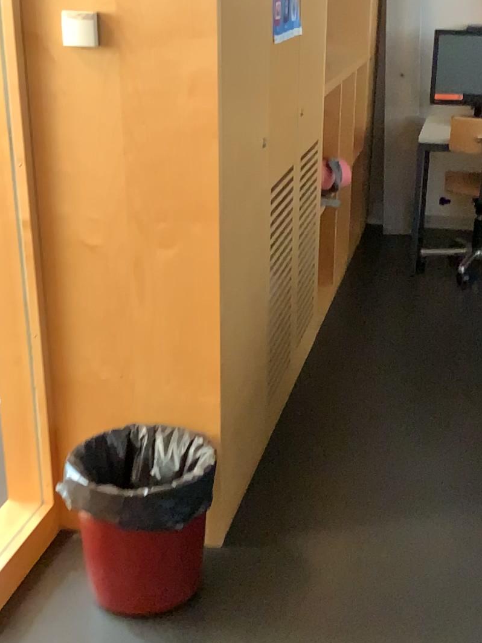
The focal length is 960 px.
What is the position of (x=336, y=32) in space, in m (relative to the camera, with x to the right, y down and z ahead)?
(0.40, -1.21, 4.04)

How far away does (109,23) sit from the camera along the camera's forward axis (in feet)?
7.35

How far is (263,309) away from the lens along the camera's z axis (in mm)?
3003

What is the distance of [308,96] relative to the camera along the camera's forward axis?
11.8ft

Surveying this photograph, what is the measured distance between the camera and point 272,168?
2.89 m

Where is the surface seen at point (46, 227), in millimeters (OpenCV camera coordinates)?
(-487, -235, 2462)

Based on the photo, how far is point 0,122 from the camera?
93.3 inches

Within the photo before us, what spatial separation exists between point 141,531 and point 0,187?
0.91 m

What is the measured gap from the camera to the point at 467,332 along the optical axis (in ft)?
14.6

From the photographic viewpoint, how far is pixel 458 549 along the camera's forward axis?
8.93 feet

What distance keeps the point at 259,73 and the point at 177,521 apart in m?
1.22

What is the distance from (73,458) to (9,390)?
251 mm

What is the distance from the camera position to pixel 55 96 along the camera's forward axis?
7.67ft

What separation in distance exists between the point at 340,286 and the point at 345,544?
2.31 meters

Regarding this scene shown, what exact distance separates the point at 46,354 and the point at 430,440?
4.81 ft

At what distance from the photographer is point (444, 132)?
482cm

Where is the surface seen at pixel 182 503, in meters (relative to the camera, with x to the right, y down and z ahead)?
(-0.14, 0.43, 2.30)
